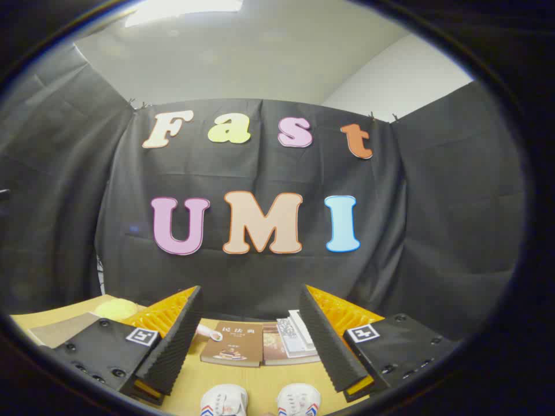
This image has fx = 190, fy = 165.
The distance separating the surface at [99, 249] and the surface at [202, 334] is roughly 784 millimeters.
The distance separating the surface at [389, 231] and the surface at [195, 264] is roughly 1001 millimeters.
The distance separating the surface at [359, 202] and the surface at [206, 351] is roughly 984 millimeters.
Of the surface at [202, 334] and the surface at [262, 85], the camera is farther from the surface at [262, 85].
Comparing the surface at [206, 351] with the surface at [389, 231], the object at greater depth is the surface at [389, 231].
